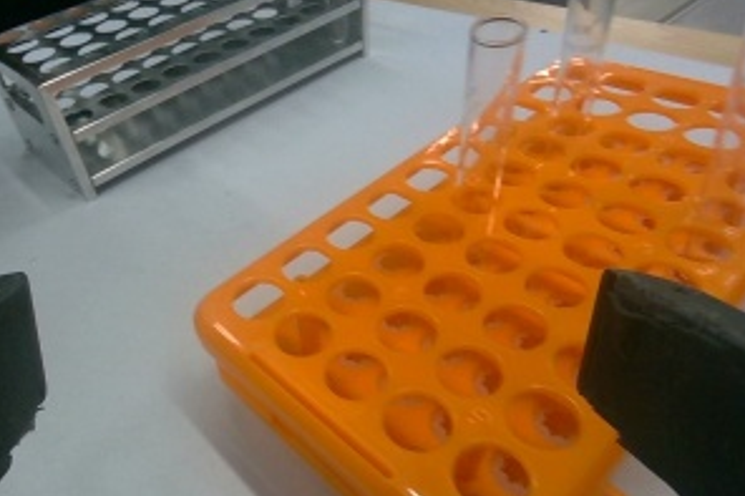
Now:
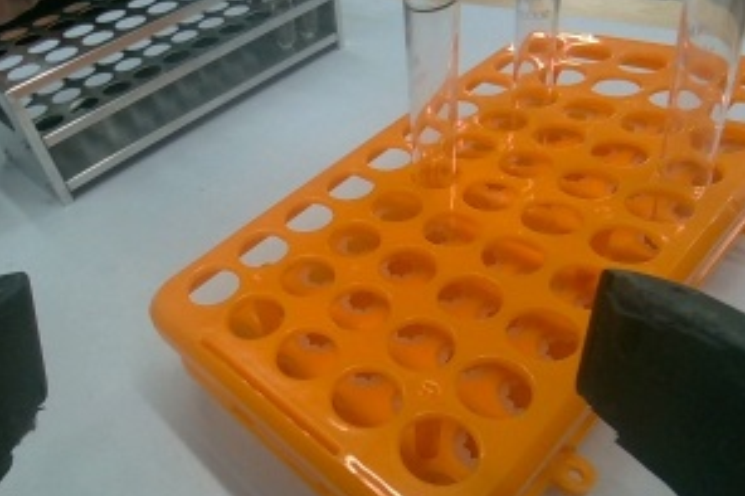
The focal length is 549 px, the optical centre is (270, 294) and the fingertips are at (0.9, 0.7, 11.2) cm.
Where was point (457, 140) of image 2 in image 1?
[500, 165]
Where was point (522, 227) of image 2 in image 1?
[564, 258]
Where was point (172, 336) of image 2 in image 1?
[217, 347]
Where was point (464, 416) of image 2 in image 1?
[515, 446]
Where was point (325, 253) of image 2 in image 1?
[369, 271]
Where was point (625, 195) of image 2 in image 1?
[664, 232]
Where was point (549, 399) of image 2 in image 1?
[596, 432]
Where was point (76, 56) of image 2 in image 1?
[110, 53]
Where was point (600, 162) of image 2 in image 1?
[638, 196]
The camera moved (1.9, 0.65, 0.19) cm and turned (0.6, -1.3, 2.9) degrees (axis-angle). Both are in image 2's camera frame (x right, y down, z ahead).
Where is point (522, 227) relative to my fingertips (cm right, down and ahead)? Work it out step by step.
Same point in image 1: (564, 258)
Lens distortion: small
Corrected for the turn = (564, 258) rotated by (-0.6, 1.3, -2.9) degrees = (578, 248)
Disparity in x = 578 - 522 = 56 px
Pixels from centre = 578 - 270 = 308 px
Depth = (focal length * move right - pixels from centre * move ahead) / disparity = (549 * 1.9 - 308 * 0.19) / 56 = (1043.1 - 58.52) / 56 = 984.58 / 56 = 17.6 cm
Right of the camera = (x - centre x) * depth / focal length = (522 - 270) * 17.6 / 549 = 8.1 cm
Down from the camera = (y - centre y) * depth / focal length = (227 - 294) * 17.6 / 549 = -2.1 cm
From the fingertips = (right, down, depth) - fingertips = (8.1, -2.1, 17.6) - (0.9, 0.7, 11.2) = (7.2, -2.8, 6.4) cm
If I closed now, would that point be between the fingertips? no
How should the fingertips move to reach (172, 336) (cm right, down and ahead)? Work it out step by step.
Same point in image 1: (217, 347)
Lens distortion: small
Corrected for the turn = (217, 347) rotated by (-0.6, 1.3, -2.9) degrees = (232, 355)
Disparity in x = 232 - 172 = 60 px
Pixels from centre = 232 - 270 = -38 px
Depth = (focal length * move right - pixels from centre * move ahead) / disparity = (549 * 1.9 - (-38) * 0.19) / 60 = (1043.1 - (-7.22)) / 60 = 1050.32 / 60 = 17.5 cm
Right of the camera = (x - centre x) * depth / focal length = (172 - 270) * 17.5 / 549 = -3.1 cm
Down from the camera = (y - centre y) * depth / focal length = (336 - 294) * 17.5 / 549 = 1.3 cm
From the fingertips = (right, down, depth) - fingertips = (-3.1, 1.3, 17.5) - (0.9, 0.7, 11.2) = (-4.0, 0.6, 6.3) cm
If I closed now, would that point be between the fingertips? no
